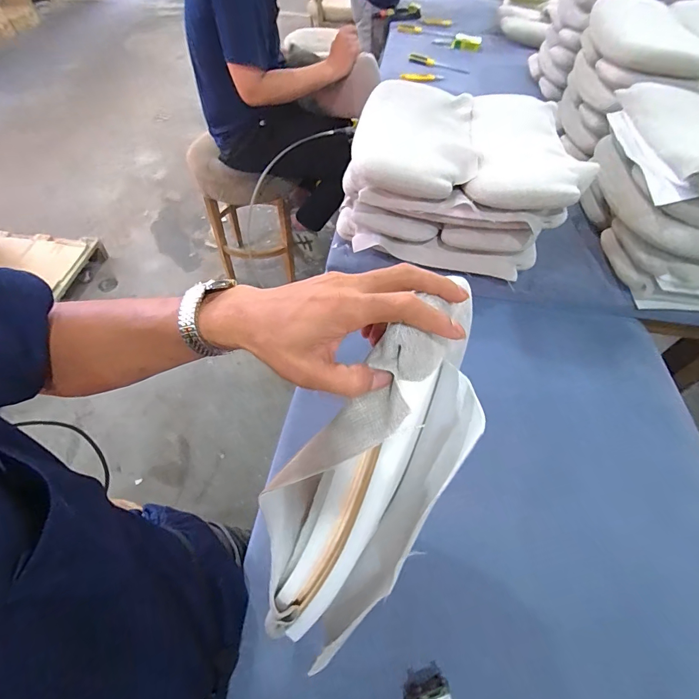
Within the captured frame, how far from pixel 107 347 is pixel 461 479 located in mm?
561

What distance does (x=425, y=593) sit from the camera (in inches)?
21.99

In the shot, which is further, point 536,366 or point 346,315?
point 536,366

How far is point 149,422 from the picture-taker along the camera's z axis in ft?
4.72

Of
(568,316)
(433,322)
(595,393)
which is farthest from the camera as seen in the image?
(568,316)

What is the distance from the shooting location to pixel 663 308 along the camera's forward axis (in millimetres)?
835

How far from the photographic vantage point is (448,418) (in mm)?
294

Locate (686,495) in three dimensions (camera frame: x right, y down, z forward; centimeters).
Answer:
(56.8, 24.6, 64.9)

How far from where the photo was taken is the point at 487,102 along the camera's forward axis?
905 millimetres

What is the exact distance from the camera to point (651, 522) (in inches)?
24.63

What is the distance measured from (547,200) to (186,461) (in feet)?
4.49

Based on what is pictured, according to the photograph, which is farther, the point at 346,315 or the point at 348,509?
the point at 348,509

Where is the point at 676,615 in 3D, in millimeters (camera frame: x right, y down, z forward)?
(465, 378, 547)

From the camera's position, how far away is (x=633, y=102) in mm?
860

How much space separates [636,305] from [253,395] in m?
1.24

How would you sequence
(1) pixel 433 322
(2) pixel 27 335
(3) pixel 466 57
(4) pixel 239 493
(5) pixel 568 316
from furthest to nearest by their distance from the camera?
1. (3) pixel 466 57
2. (4) pixel 239 493
3. (5) pixel 568 316
4. (2) pixel 27 335
5. (1) pixel 433 322

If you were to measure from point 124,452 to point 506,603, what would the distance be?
52.23 inches

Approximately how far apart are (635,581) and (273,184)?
152.7cm

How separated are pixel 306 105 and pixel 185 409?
1.17 m

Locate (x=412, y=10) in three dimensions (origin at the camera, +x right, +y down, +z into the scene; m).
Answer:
(0.322, -1.744, 1.982)

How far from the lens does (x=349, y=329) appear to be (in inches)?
10.16

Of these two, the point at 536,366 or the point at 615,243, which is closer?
the point at 536,366

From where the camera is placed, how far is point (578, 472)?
2.185ft
